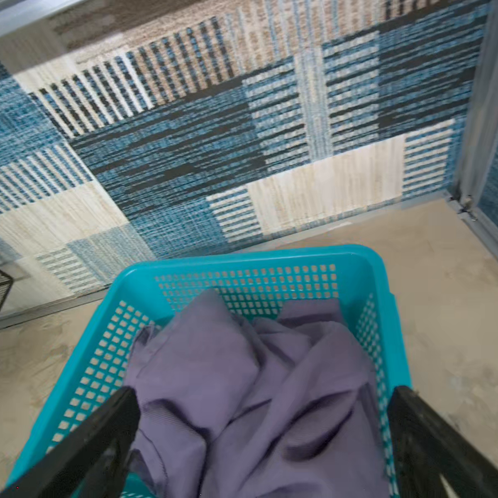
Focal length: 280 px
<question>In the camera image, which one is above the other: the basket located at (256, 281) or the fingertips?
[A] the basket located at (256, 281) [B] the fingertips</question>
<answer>[A]</answer>
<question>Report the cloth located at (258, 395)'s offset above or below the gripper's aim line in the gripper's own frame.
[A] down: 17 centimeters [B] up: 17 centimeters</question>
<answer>[A]</answer>
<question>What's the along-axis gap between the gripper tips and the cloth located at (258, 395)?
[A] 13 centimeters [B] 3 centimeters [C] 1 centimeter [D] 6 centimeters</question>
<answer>[A]</answer>
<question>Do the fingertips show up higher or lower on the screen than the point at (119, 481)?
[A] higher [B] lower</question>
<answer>[A]</answer>
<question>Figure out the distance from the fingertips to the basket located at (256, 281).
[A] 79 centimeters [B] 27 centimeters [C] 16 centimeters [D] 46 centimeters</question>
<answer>[B]</answer>
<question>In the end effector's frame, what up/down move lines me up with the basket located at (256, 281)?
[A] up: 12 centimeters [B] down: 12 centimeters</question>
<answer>[B]</answer>
